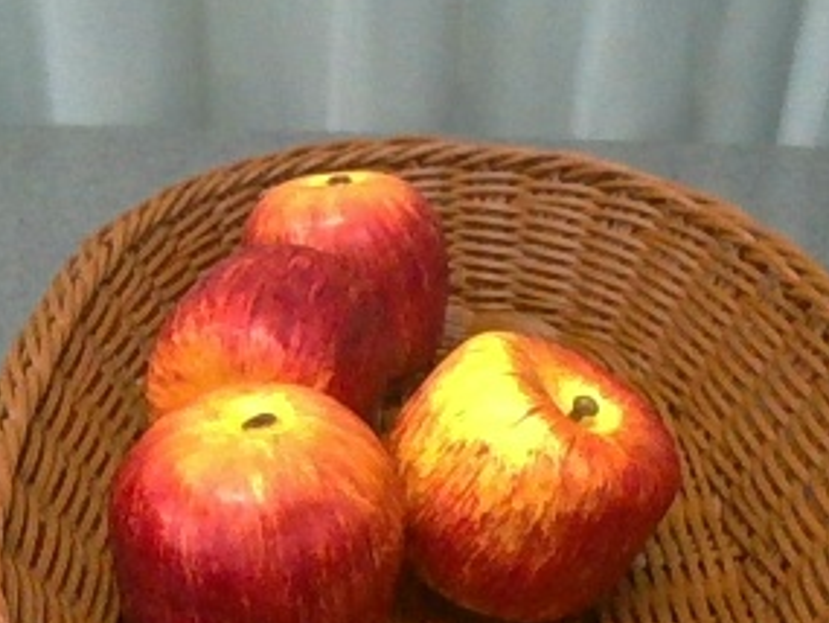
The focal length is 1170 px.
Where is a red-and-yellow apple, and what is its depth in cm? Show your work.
Pixel: (254, 505)
Endpoints: (111, 548), (399, 548)
Size in pixels = 399 − 111 = 288 px
True size ≈ 6.2 cm
Depth = focal length × true size ÷ size in pixels = 1170 × 6.2 ÷ 288 = 25.2 cm
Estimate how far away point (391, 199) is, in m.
0.366
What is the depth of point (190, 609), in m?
0.240
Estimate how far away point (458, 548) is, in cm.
27.0
